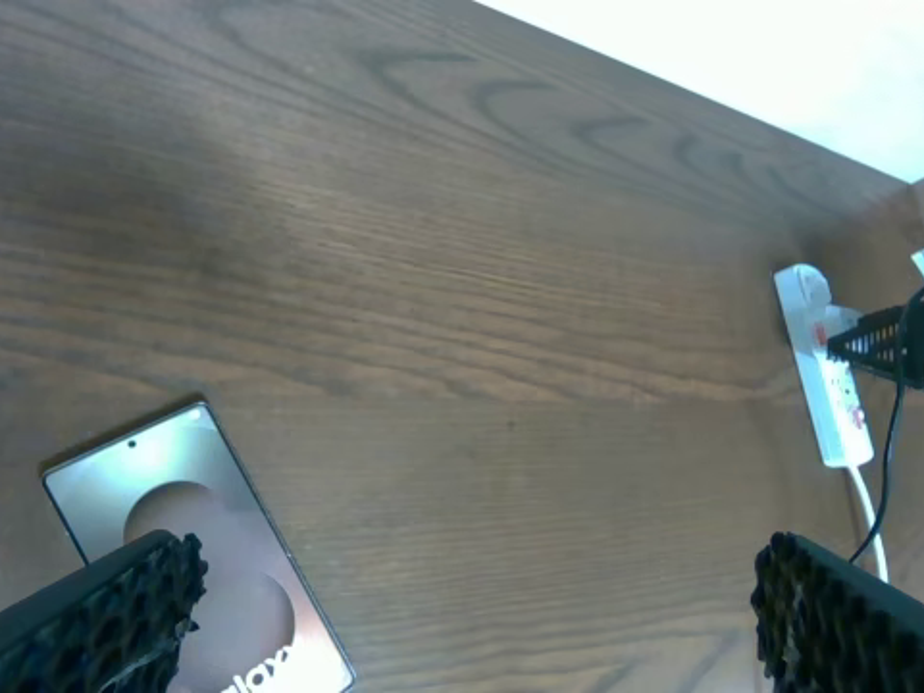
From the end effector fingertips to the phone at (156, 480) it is 10 inches.
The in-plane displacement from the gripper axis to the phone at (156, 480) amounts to 6 inches to the left and 4 inches down.
